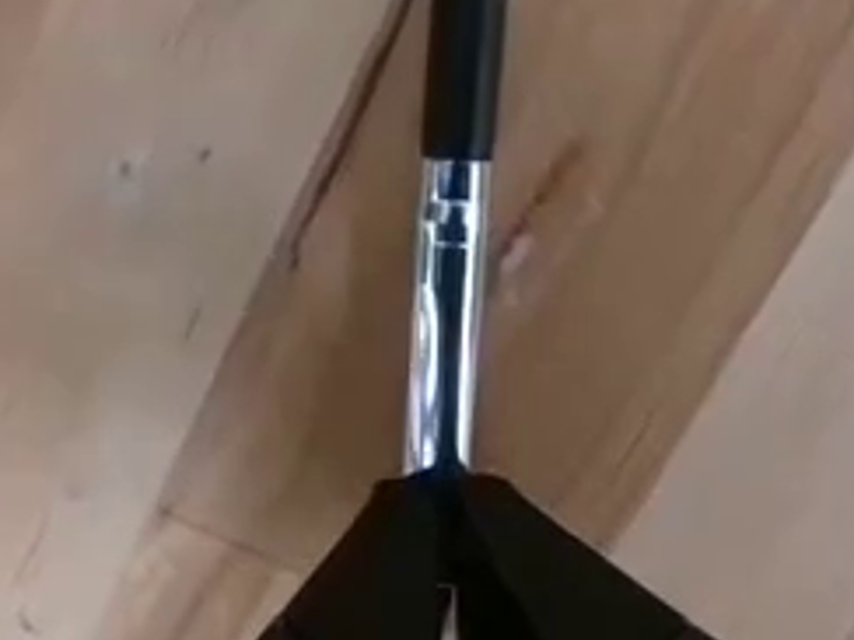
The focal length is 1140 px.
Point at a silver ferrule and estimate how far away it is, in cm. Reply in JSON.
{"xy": [453, 190], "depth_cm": 9.8}
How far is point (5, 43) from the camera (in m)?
0.095
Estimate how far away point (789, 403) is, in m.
0.105
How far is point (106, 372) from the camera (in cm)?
10.4
